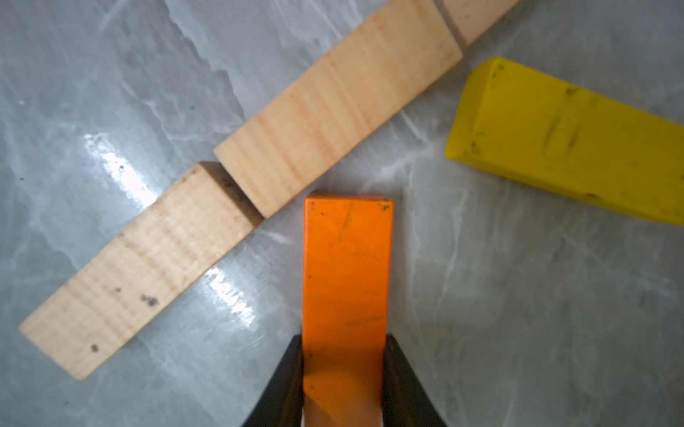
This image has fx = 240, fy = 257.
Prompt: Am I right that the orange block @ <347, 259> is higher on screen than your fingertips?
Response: Yes.

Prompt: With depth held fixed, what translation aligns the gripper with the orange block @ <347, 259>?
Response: Right 0.2 cm, up 4.0 cm.

